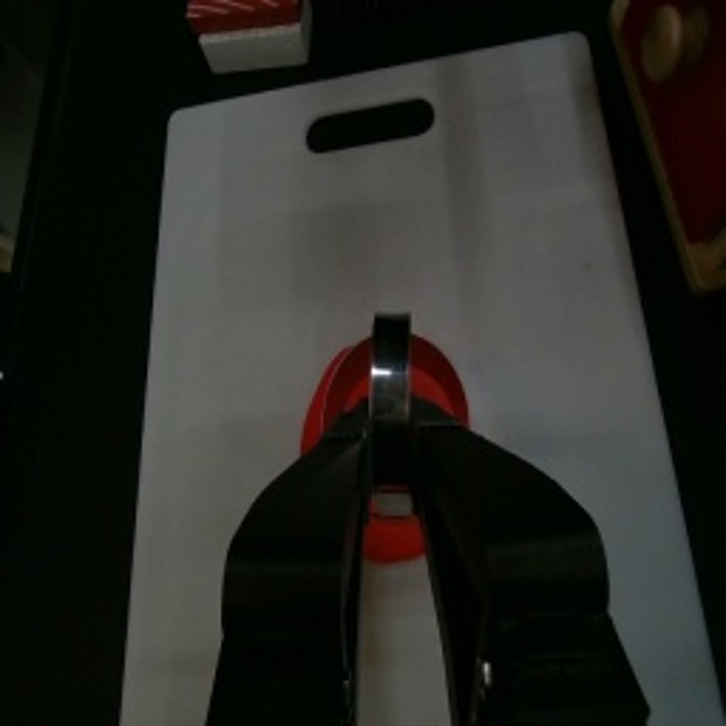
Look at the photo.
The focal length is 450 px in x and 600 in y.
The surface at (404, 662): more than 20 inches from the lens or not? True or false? false
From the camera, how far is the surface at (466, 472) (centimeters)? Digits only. 9.1
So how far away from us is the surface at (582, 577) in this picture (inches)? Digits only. 2.8
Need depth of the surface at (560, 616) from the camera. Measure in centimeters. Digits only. 7.0
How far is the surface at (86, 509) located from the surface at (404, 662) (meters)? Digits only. 0.178
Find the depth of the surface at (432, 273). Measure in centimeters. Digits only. 24.0
